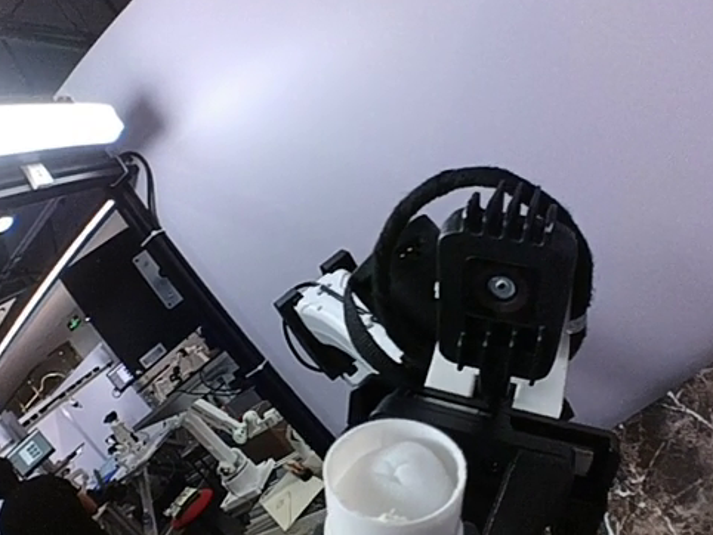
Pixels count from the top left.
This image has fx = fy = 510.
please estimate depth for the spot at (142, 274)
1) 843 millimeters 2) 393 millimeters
1

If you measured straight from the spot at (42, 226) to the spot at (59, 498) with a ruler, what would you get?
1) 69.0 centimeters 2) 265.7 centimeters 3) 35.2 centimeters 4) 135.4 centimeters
2

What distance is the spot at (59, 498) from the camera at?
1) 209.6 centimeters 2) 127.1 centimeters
1

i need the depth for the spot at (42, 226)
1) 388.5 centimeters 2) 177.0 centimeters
1

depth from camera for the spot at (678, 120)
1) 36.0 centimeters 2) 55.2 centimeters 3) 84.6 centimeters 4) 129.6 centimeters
2

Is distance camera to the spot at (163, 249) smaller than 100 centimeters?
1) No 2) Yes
2

